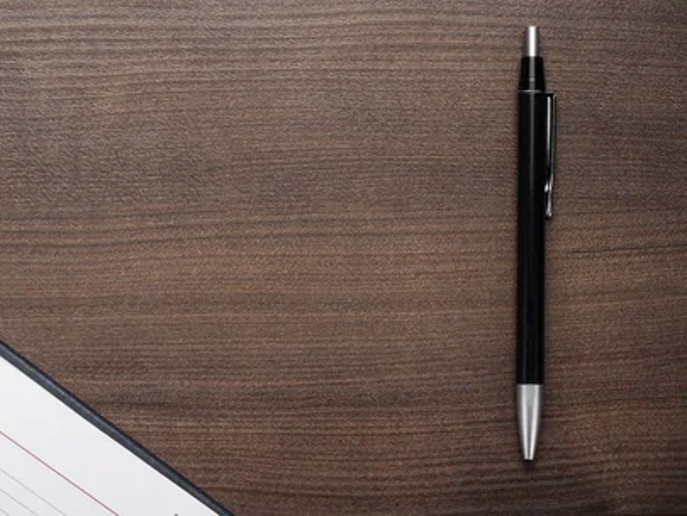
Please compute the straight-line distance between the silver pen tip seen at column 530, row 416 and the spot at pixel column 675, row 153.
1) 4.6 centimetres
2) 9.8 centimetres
2) 9.8 centimetres
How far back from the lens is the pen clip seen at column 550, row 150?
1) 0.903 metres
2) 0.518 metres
2) 0.518 metres
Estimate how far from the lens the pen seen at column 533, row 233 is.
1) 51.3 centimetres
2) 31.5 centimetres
1) 51.3 centimetres
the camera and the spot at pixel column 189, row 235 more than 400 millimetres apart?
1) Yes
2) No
1) Yes
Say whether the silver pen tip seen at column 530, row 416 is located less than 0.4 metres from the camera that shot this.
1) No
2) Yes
1) No
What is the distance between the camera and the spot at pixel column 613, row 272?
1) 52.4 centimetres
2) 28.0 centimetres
1) 52.4 centimetres
